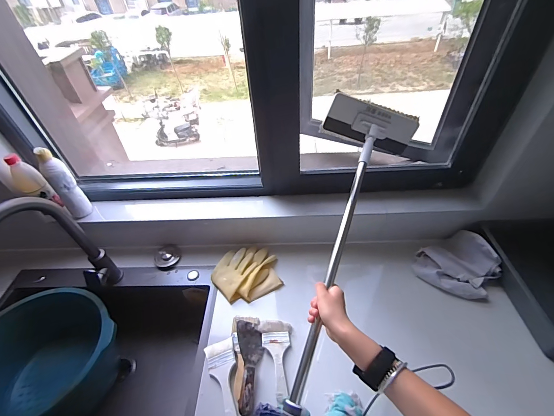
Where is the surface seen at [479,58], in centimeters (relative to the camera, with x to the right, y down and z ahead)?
(48.2, -35.5, 68.7)

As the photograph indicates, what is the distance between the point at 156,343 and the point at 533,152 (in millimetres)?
1265

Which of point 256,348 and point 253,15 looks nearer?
point 253,15

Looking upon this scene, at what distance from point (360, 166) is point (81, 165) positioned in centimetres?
99.9

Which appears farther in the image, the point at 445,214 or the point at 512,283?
the point at 445,214

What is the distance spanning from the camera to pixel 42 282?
3.084 feet

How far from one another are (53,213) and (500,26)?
3.594 ft

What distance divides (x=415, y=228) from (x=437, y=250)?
113 mm

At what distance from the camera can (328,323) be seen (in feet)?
1.530

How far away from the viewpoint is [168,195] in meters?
1.000

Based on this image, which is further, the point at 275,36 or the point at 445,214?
the point at 445,214

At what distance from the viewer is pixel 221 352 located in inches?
27.12

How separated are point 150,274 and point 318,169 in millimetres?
624

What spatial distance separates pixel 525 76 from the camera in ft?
2.247

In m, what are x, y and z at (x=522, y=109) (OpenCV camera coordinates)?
(0.604, -0.241, 0.710)

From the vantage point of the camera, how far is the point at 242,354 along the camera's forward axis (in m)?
0.664

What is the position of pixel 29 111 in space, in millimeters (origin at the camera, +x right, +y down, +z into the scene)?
(-722, -280, 824)

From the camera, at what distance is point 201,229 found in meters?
0.989

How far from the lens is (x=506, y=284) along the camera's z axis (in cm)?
76.6

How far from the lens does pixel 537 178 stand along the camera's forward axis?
819 mm

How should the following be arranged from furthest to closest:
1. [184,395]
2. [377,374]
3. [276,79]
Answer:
[184,395], [276,79], [377,374]

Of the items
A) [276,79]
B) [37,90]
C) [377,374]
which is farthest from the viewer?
[37,90]

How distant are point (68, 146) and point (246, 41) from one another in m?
0.750
